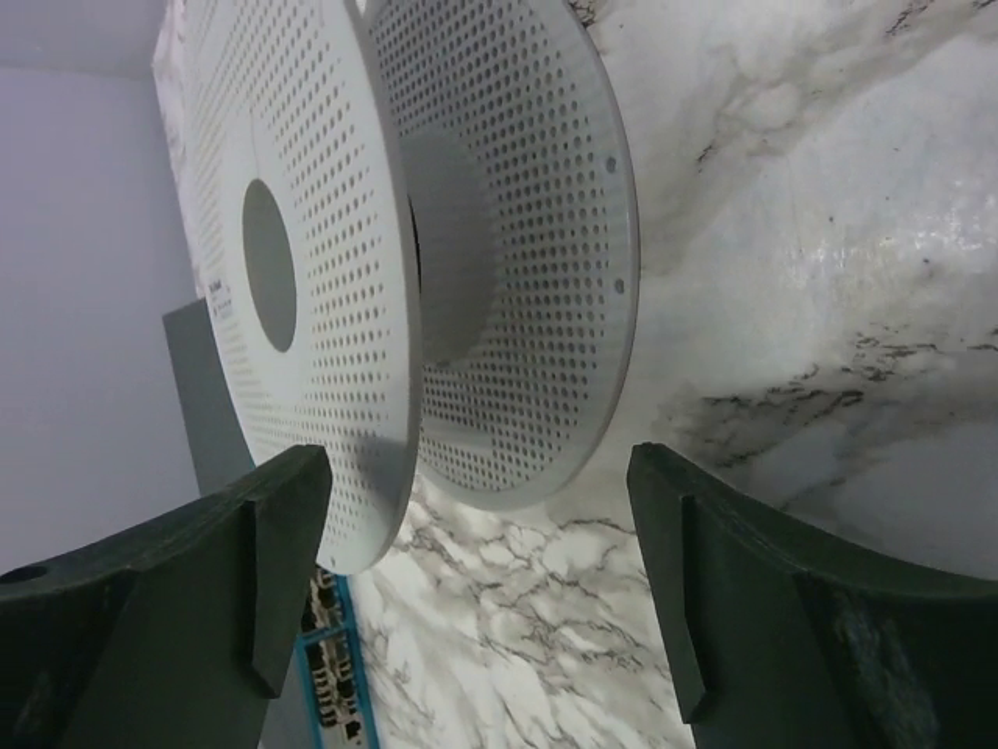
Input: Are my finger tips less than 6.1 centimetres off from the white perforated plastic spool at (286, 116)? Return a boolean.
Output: false
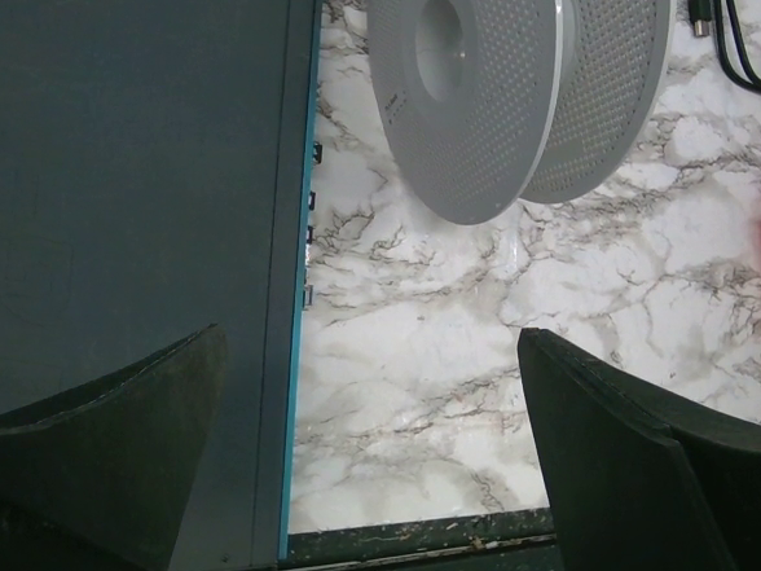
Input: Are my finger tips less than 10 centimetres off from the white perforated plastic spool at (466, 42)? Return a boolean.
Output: false
